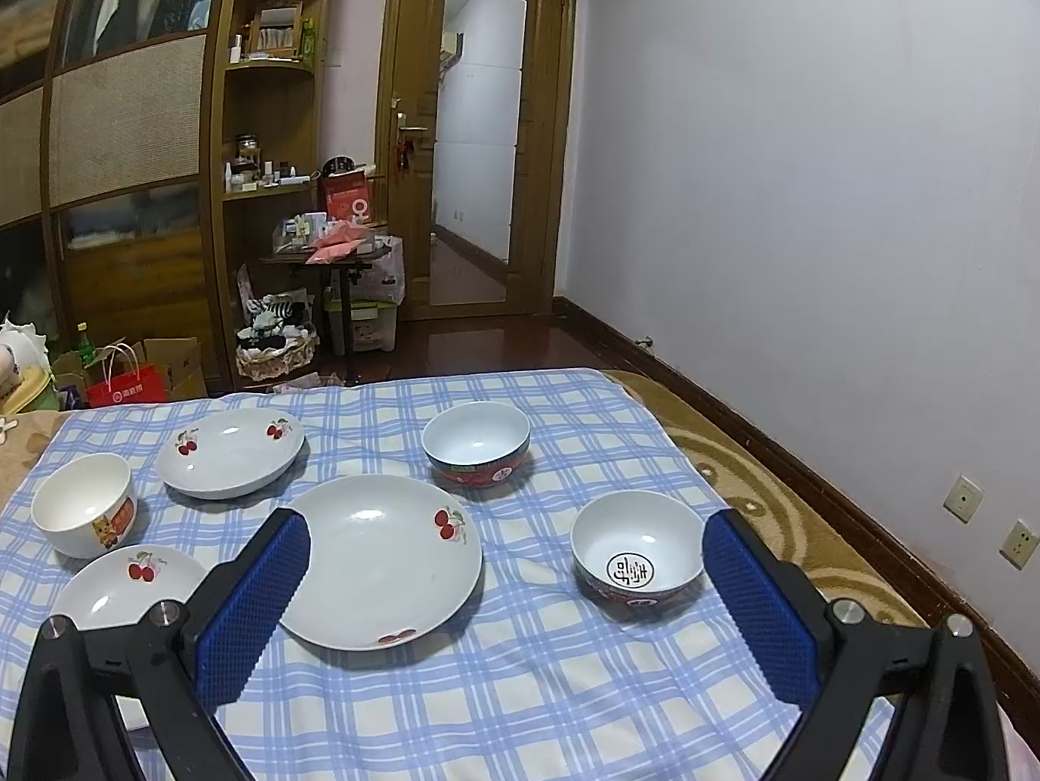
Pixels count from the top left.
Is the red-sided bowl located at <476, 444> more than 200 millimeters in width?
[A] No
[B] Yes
A
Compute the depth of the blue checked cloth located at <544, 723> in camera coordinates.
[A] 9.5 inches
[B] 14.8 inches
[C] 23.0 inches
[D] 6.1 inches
A
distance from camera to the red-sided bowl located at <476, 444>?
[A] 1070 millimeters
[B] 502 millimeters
B
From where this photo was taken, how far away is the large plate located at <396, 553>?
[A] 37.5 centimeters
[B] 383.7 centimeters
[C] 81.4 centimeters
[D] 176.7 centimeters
A
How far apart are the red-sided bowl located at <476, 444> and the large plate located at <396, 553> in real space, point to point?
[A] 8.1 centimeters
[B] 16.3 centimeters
B
